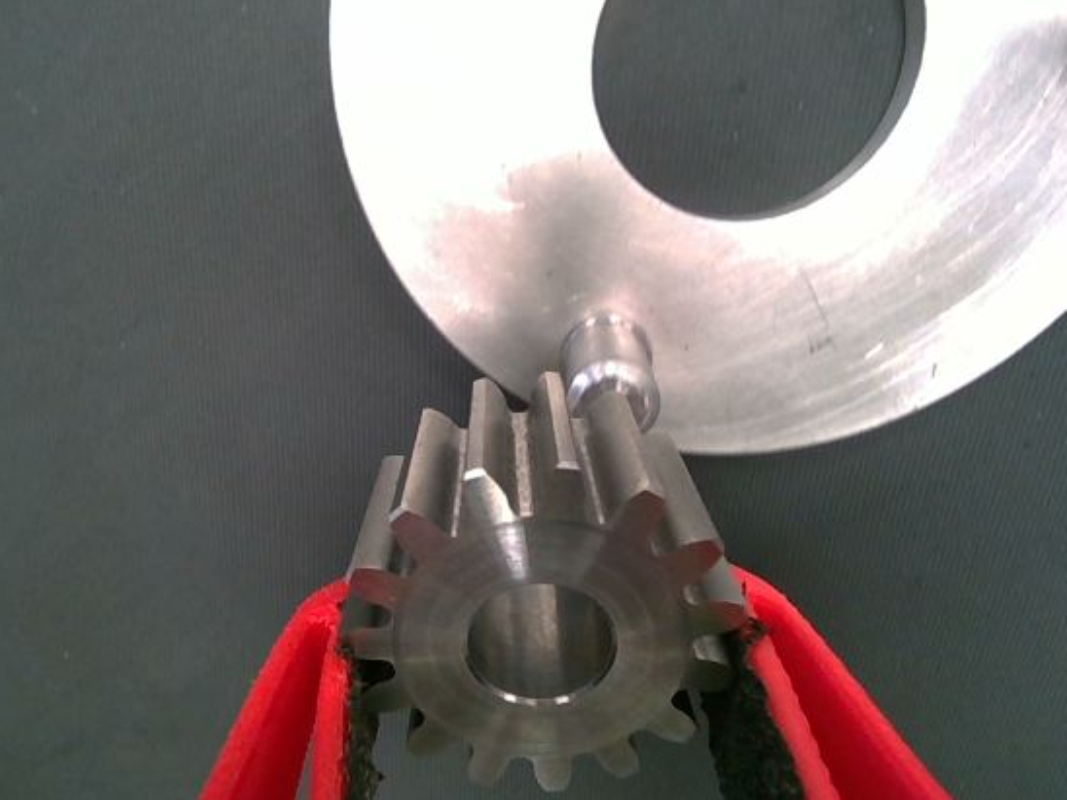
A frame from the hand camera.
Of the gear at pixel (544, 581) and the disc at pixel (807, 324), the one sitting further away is the disc.
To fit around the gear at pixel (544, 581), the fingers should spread 3.9 cm.
